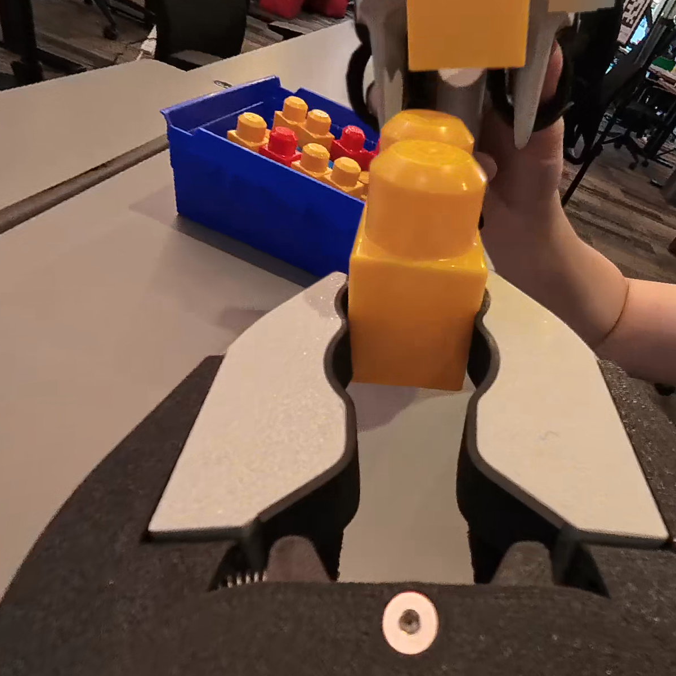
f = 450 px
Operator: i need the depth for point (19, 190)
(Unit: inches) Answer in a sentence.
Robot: That's 17.6 in.
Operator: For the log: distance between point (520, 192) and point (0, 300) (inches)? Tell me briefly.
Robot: About 14.3 in.
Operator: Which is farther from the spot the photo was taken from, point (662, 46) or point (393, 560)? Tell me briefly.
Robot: Point (662, 46).
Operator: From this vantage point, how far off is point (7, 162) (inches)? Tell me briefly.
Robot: 18.6 in from the camera.
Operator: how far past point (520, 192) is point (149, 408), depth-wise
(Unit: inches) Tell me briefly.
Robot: Looks like 2.1 in.
